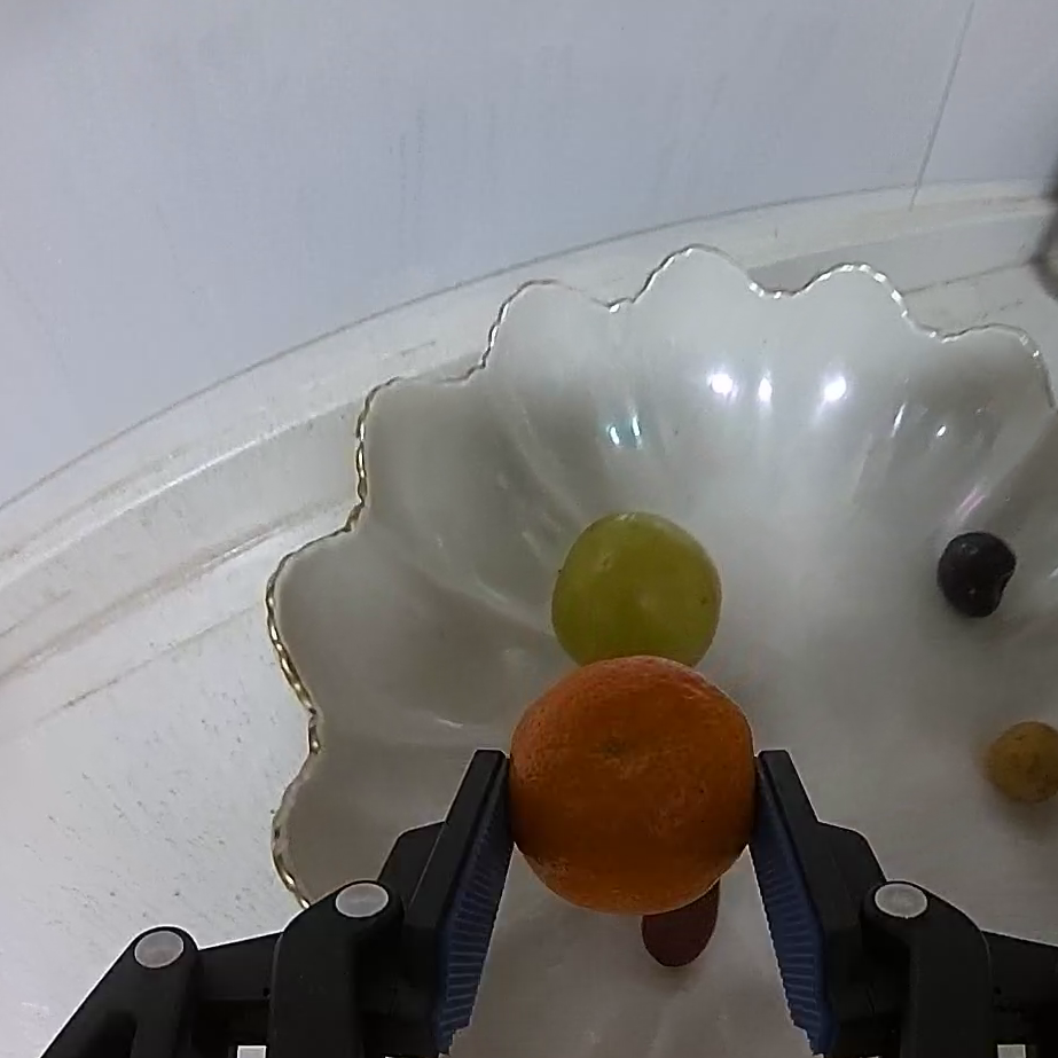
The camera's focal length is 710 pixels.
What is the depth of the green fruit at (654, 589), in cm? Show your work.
Real size ≈ 4.7 cm
Opposite edges: (554, 588), (721, 590)
Size in the image = √((721 - 554)² + (590 - 588)²) = 167 px
Distance from the camera = focal length × real size / size in the image = 710 × 4.7 / 167 = 20.0 cm
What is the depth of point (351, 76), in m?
0.144
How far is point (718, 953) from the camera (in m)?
0.172
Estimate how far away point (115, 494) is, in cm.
19.7
